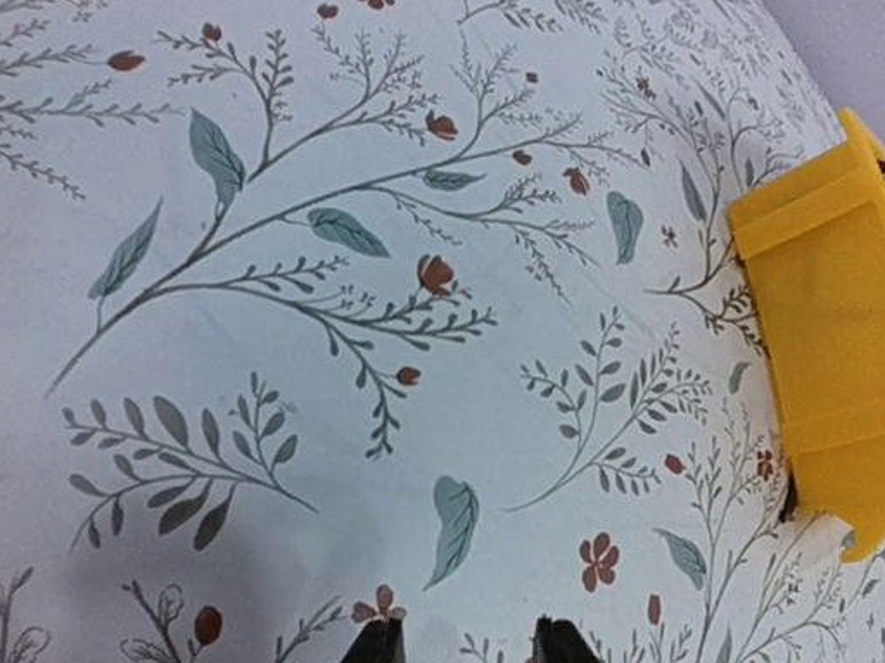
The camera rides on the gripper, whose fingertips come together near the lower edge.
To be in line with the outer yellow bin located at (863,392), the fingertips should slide 6.0 in right.
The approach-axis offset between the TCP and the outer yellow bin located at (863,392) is 4.2 in.
